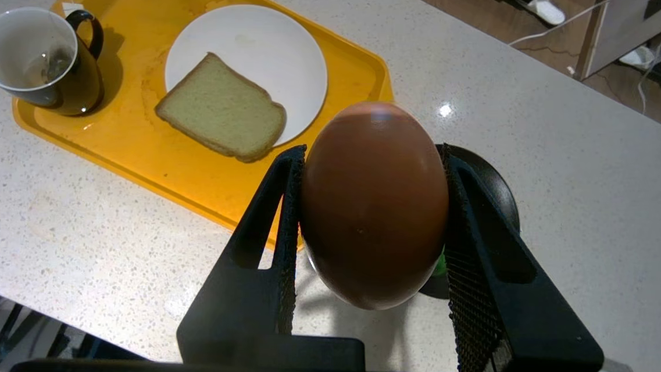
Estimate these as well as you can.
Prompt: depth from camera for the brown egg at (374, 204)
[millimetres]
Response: 89 millimetres

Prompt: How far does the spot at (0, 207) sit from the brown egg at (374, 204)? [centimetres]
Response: 51.1 centimetres

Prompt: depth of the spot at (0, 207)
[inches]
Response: 16.8 inches

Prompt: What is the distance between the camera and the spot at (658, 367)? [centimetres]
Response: 49.6 centimetres

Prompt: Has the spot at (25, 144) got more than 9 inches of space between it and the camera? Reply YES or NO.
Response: YES

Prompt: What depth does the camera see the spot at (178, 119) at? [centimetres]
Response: 43.6 centimetres

